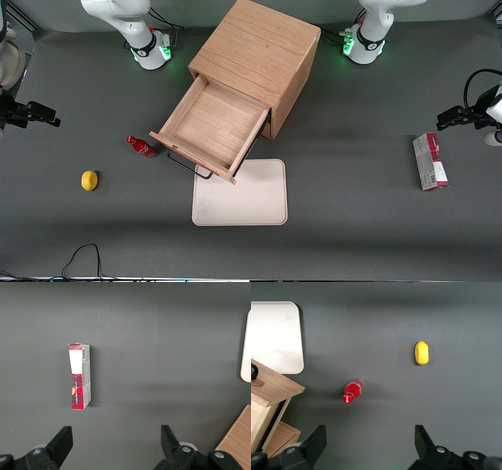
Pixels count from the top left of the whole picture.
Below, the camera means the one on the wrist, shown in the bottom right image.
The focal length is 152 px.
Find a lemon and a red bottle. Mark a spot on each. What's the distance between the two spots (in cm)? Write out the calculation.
Lemon: at (422, 353), depth: about 53.4 cm
Red bottle: at (352, 391), depth: about 45.8 cm
Gap in the image plane: about 26.6 cm
Depth gap = 53.4 - 45.8 = 7.6 cm
Straight-line distance = sqrt(gap in the image plane^2 + depth gap^2) = sqrt(26.6^2 + 7.6^2) = 27.7 cm
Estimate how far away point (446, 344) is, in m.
0.579
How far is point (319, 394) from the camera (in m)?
0.620
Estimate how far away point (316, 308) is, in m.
0.558
